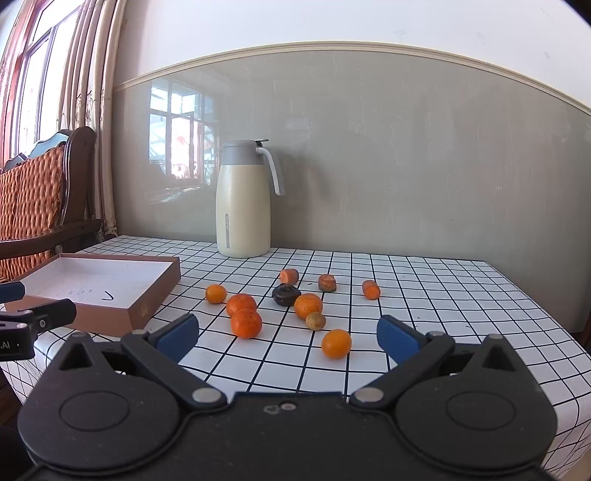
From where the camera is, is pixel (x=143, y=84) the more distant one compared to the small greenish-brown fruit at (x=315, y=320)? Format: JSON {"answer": true}
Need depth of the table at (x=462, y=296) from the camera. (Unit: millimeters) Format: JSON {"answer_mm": 437}
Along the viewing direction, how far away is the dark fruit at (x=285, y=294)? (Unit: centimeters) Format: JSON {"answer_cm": 42}
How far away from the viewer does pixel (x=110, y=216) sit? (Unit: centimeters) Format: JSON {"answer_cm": 84}
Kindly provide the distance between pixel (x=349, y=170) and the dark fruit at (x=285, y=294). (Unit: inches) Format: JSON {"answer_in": 16}
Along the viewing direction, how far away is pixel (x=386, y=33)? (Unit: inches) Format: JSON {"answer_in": 22}
